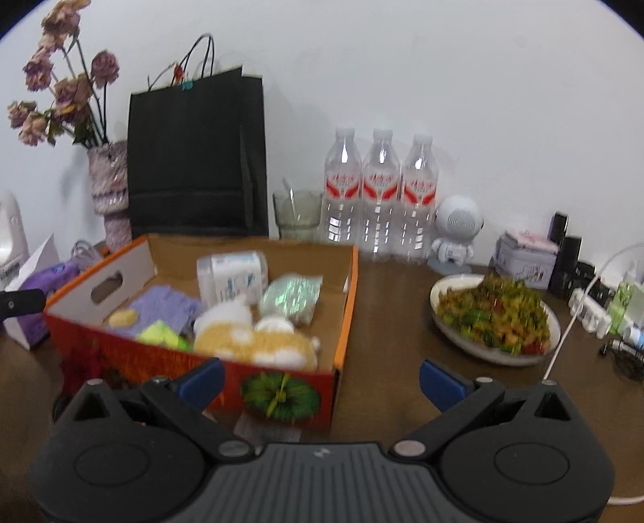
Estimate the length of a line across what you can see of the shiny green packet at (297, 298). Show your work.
Real span: about 5.6 cm
Opposite edges: (265, 290), (316, 303)
Apparent span = sqrt((316 - 265)^2 + (303 - 290)^2) = 53 px
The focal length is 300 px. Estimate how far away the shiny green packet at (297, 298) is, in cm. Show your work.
Distance = focal length * real span / apparent span = 300 * 5.6 / 53 = 31.7 cm
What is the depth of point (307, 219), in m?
0.511
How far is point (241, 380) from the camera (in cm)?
19.6
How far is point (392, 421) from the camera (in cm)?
22.7
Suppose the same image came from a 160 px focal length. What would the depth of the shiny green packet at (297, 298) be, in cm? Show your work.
Distance = focal length * real span / apparent span = 160 * 5.6 / 53 = 16.9 cm
